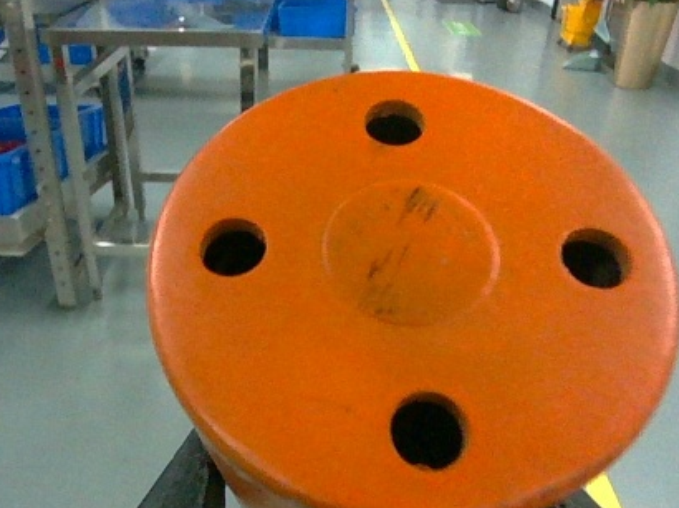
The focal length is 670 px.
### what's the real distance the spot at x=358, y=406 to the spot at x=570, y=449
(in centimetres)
2.1

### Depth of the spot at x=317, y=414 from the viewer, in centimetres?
6.5

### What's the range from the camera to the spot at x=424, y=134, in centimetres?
6.9

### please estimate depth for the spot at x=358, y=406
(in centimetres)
6.5

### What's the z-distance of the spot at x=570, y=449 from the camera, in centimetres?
6.6

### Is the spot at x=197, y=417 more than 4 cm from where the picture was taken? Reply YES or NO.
YES

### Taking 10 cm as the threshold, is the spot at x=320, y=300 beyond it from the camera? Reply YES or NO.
NO

